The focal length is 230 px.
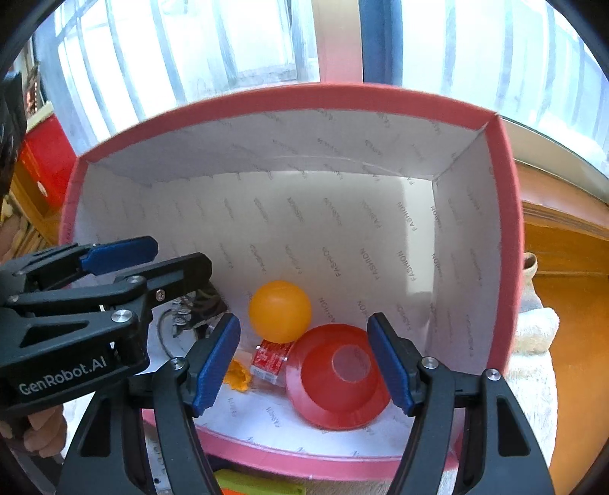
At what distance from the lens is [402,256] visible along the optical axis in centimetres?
16.5

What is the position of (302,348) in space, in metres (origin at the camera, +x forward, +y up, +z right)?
(0.150, -0.062, -0.002)

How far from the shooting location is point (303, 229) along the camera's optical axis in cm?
17.5

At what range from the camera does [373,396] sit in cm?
13.0

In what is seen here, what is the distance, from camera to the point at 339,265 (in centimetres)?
17.2

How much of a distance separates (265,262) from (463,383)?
15.5 centimetres

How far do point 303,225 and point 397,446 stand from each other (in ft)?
0.565

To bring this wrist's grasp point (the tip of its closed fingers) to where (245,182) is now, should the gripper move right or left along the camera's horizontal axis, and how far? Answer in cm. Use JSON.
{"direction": "left", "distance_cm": 4.9}

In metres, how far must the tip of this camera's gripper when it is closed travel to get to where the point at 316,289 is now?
0.048

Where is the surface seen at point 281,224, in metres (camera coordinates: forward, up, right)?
(0.178, 0.024, -0.018)

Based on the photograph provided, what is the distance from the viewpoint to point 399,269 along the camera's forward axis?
0.166 m

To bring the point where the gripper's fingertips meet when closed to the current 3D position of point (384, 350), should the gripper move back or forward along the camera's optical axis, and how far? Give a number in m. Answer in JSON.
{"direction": "back", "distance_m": 0.042}

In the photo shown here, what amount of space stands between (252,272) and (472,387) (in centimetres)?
16.5

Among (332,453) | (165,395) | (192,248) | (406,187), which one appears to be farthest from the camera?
(192,248)

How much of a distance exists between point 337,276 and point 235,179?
0.114 meters

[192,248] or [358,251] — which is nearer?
[358,251]

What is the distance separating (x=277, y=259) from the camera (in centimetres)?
18.0

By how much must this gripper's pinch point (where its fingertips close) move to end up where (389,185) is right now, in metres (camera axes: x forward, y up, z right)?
(0.035, 0.090, 0.063)

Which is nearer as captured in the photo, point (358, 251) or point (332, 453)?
point (332, 453)

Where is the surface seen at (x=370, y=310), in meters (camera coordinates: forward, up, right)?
(0.169, -0.041, 0.050)

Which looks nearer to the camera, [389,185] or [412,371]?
[412,371]

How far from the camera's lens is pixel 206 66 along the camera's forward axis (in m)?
0.305

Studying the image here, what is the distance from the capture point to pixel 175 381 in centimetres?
6.2

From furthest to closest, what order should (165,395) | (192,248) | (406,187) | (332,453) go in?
1. (192,248)
2. (406,187)
3. (332,453)
4. (165,395)

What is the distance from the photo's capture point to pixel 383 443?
0.109 meters

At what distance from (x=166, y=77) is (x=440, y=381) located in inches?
23.10

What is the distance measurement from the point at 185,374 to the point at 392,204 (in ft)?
0.544
